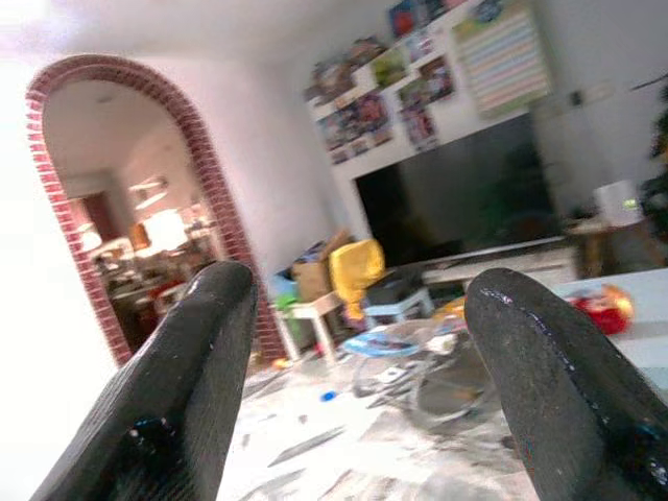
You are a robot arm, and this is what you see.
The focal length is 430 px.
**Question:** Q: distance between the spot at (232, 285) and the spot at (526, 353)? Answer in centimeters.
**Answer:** Somewhere around 5.9 cm.

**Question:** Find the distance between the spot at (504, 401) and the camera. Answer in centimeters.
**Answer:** About 9.1 cm.

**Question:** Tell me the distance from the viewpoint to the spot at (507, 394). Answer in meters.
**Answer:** 0.088 m or so.

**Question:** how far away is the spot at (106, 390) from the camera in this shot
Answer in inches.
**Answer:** Around 2.6 in.

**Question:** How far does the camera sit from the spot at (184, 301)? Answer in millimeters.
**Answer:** I'd estimate 81 mm.

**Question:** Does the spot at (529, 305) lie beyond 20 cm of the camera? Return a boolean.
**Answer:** false

